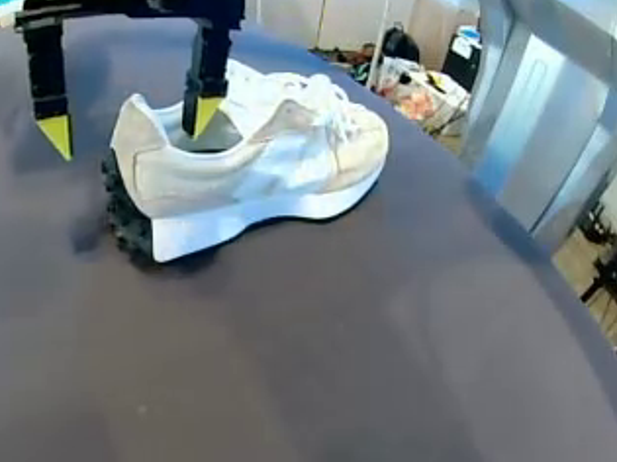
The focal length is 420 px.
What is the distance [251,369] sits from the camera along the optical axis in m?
0.261

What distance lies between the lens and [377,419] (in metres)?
0.255

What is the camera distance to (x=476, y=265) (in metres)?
0.397

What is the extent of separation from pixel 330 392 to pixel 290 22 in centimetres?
268.3

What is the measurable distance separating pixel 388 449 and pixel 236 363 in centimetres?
11.9

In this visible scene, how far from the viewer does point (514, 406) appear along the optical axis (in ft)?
0.957

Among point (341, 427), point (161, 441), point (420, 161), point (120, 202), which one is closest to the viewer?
point (161, 441)

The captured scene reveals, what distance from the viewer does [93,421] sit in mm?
206

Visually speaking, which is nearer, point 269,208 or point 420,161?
point 269,208

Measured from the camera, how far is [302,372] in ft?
0.878

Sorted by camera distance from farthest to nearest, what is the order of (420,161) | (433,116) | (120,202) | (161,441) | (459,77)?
(459,77) → (433,116) → (420,161) → (120,202) → (161,441)

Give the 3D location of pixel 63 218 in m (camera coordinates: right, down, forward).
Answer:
(-0.212, -0.020, 0.321)

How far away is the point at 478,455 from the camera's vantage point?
0.834ft

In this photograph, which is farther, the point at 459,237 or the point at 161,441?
the point at 459,237

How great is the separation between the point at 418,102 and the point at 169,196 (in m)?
2.258

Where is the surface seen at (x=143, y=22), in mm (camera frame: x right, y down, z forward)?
(-310, -473, 772)

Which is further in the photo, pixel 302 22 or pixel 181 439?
pixel 302 22

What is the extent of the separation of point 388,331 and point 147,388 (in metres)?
0.183

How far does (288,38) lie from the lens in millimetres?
2580

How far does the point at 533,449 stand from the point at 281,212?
28.9 cm

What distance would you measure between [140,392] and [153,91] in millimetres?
428

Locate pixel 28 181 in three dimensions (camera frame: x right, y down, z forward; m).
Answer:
(-0.274, -0.066, 0.350)

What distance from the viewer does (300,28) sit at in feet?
8.390
